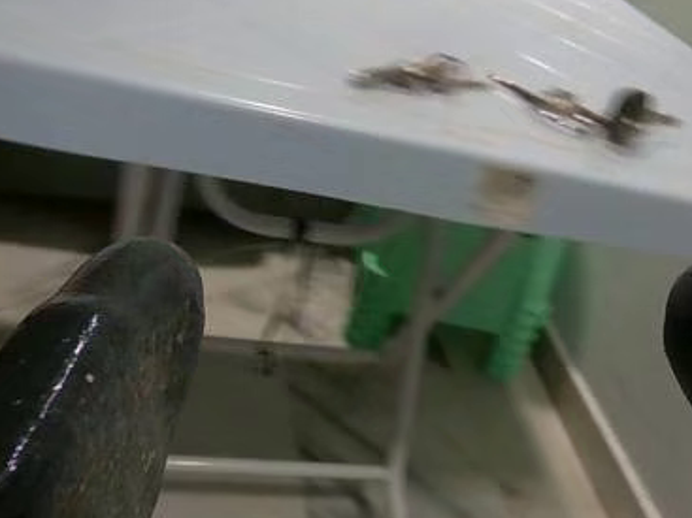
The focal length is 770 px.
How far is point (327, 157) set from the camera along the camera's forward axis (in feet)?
1.208

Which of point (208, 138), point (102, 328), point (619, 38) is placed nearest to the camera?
point (102, 328)

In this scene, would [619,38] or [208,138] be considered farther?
[619,38]

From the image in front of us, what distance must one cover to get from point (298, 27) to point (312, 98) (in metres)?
0.117

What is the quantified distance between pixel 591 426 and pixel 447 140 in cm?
96.5

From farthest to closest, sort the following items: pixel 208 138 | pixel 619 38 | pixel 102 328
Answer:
pixel 619 38, pixel 208 138, pixel 102 328

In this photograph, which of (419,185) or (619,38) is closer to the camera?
(419,185)

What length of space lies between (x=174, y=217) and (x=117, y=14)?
436mm

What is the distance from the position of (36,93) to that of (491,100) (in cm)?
25.9

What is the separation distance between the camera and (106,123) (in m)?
0.344

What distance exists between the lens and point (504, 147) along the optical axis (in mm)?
405

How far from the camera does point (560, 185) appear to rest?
1.307 feet

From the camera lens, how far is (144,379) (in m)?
0.080

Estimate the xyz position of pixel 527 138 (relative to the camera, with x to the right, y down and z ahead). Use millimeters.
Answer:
(102, -68, 426)

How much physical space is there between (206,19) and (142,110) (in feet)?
0.417

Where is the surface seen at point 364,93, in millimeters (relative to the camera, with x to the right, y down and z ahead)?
(11, -91, 417)

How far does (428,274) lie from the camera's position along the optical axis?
92.1cm

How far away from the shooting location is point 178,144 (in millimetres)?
353

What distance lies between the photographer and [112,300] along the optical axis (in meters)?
0.081

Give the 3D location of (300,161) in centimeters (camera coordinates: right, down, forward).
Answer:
(-2.1, -4.7, 36.6)

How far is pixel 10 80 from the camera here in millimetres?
332

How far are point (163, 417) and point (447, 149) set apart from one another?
31.0cm

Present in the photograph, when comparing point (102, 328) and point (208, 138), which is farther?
point (208, 138)
